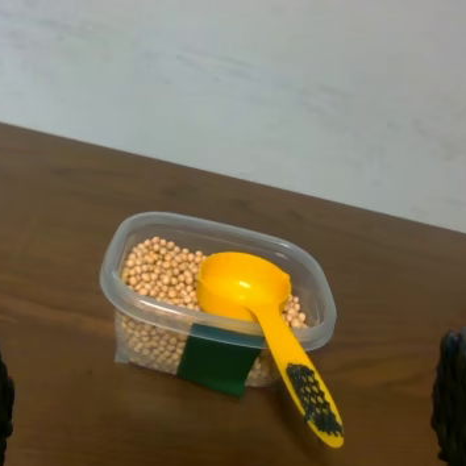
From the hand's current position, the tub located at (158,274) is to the left.
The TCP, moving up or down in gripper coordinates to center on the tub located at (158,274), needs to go 8.4 cm down.
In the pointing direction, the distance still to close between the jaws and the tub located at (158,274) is 19.9 cm.
